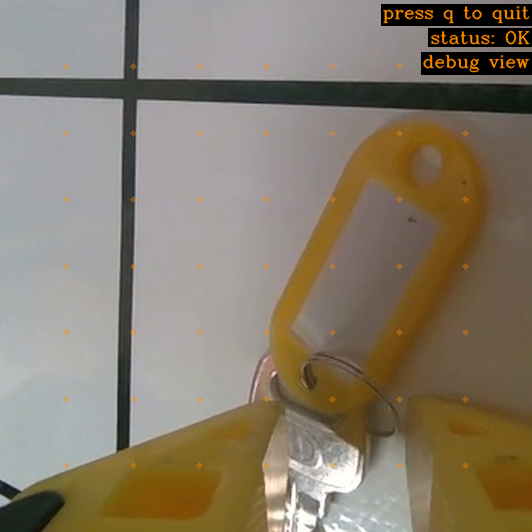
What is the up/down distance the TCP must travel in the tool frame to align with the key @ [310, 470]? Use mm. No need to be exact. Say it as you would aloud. Down thirteen millimetres.
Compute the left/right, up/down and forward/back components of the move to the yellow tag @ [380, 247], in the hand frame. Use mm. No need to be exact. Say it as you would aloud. Right five millimetres, up twenty-five millimetres, forward fourteen millimetres.
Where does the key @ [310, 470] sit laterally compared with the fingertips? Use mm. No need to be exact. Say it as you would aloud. Left six millimetres.
